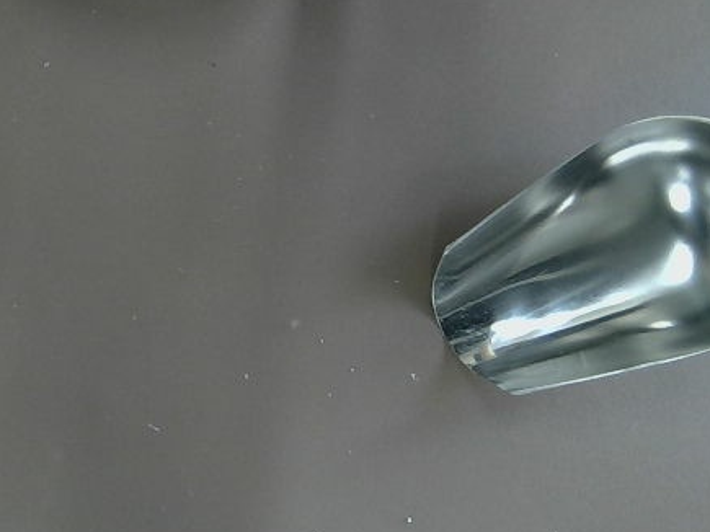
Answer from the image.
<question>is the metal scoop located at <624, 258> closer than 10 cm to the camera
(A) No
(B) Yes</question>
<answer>A</answer>
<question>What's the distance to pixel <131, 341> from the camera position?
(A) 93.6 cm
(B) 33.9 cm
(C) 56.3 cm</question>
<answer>B</answer>
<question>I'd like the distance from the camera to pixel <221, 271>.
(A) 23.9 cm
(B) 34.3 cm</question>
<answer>B</answer>
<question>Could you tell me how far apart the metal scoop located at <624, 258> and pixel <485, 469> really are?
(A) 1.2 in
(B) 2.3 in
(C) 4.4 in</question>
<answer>C</answer>
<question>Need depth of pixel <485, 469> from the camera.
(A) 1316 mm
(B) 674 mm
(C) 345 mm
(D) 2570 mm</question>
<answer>C</answer>
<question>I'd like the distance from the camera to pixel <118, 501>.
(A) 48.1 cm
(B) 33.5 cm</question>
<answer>B</answer>
